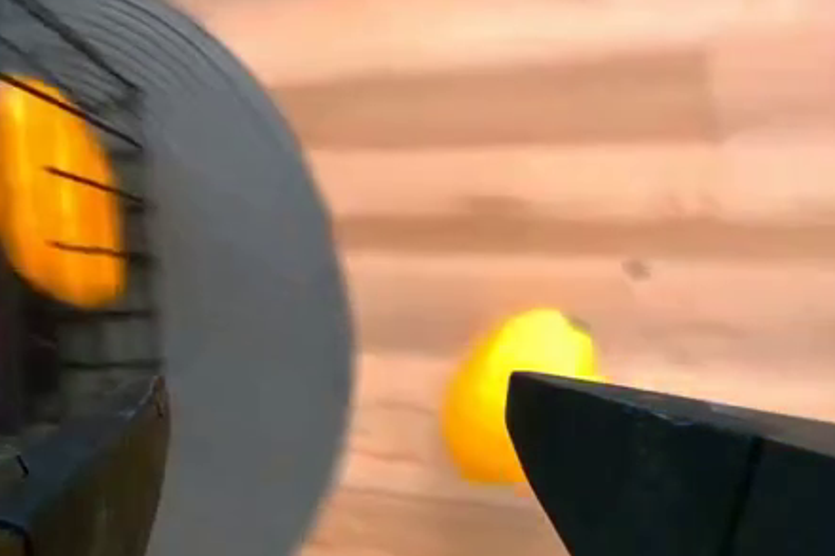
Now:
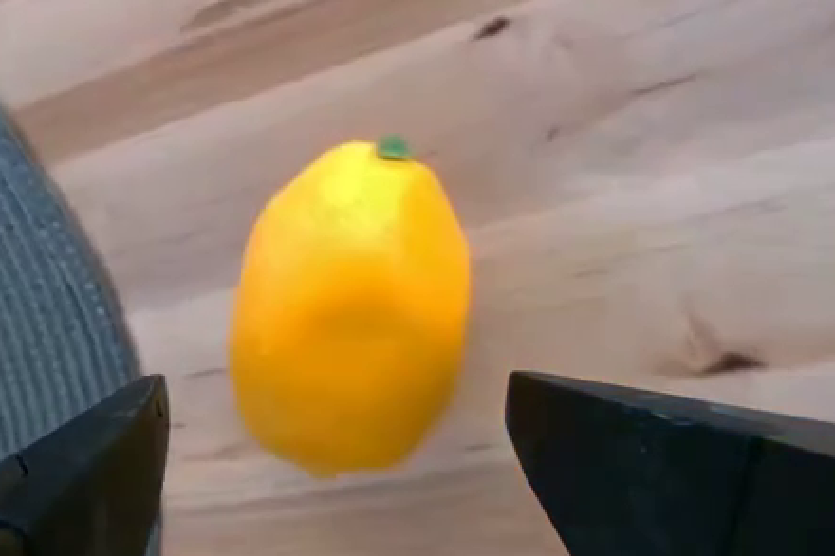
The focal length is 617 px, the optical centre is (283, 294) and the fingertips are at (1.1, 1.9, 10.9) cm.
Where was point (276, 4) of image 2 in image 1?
[516, 212]
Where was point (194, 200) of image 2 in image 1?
[432, 302]
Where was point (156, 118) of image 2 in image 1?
[424, 249]
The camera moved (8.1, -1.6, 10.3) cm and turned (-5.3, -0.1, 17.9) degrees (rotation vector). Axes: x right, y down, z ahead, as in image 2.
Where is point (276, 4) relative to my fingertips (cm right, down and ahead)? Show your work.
Same point in image 1: (516, 212)
Lens distortion: small
Without the rotation = (516, 212) rotated by (5.3, 0.1, -17.9) degrees = (476, 84)
Shift in x = 476 - 276 = 200 px
Pixels from centre = 476 - 283 = 193 px
Depth = (focal length * move right - pixels from centre * move ahead) / shift = (617 * 8.1 - 193 * 10.3) / 200 = (4997.7 - 1987.9) / 200 = 3009.8 / 200 = 15.0 cm
Right of the camera = (x - centre x) * depth / focal length = (276 - 283) * 15.0 / 617 = -0.2 cm
Down from the camera = (y - centre y) * depth / focal length = (4 - 294) * 15.0 / 617 = -7.1 cm
From the fingertips = (right, down, depth) - fingertips = (-0.2, -7.1, 15.0) - (1.1, 1.9, 10.9) = (-1.3, -9.0, 4.1) cm
Between the fingers? no
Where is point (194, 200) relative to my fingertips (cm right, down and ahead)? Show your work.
Same point in image 1: (432, 302)
Lens distortion: small
Without the rotation = (432, 302) rotated by (5.3, 0.1, -17.9) degrees = (420, 199)
Shift in x = 420 - 194 = 226 px
Pixels from centre = 420 - 283 = 137 px
Depth = (focal length * move right - pixels from centre * move ahead) / shift = (617 * 8.1 - 137 * 10.3) / 226 = (4997.7 - 1411.1) / 226 = 3586.6 / 226 = 15.9 cm
Right of the camera = (x - centre x) * depth / focal length = (194 - 283) * 15.9 / 617 = -2.3 cm
Down from the camera = (y - centre y) * depth / focal length = (200 - 294) * 15.9 / 617 = -2.4 cm
From the fingertips = (right, down, depth) - fingertips = (-2.3, -2.4, 15.9) - (1.1, 1.9, 10.9) = (-3.4, -4.3, 5.0) cm
Between the fingers? no
